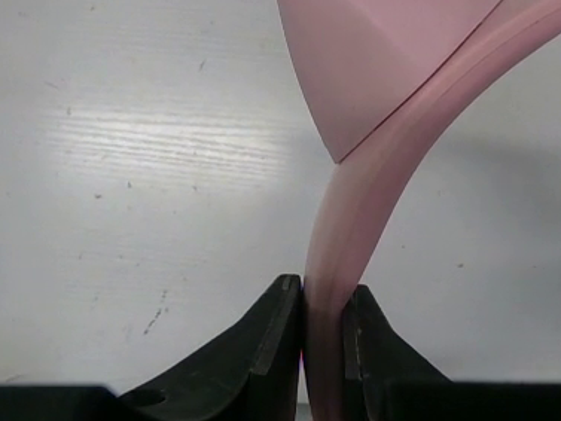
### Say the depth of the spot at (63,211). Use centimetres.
The spot at (63,211) is at a depth of 48 cm.

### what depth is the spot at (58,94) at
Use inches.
The estimated depth of the spot at (58,94) from the camera is 19 in.

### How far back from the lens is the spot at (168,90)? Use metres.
Relative to the camera, the spot at (168,90) sits at a depth of 0.47 m.

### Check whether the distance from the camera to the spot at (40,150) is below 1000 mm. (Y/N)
Y

